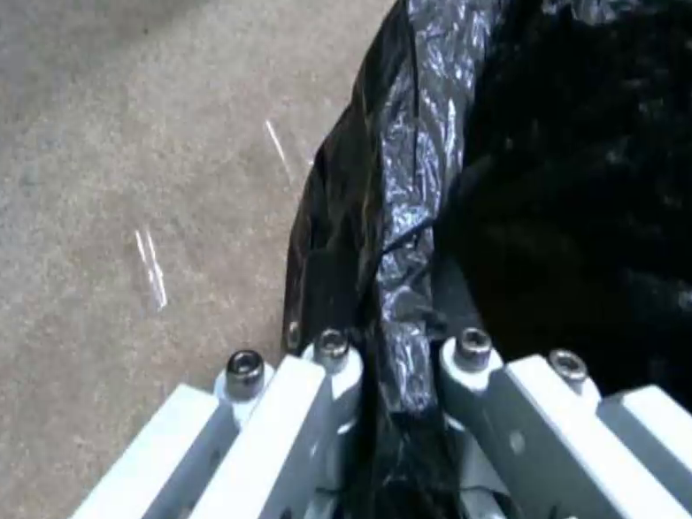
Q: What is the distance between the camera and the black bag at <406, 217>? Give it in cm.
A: 10.1 centimeters.
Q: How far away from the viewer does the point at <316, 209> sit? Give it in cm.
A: 14.4 centimeters.
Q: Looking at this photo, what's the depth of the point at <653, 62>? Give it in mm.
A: 161 millimeters.
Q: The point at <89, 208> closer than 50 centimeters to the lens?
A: Yes.
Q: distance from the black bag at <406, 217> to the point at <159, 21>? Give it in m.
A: 0.378 meters.
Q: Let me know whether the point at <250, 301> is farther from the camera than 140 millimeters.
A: Yes.
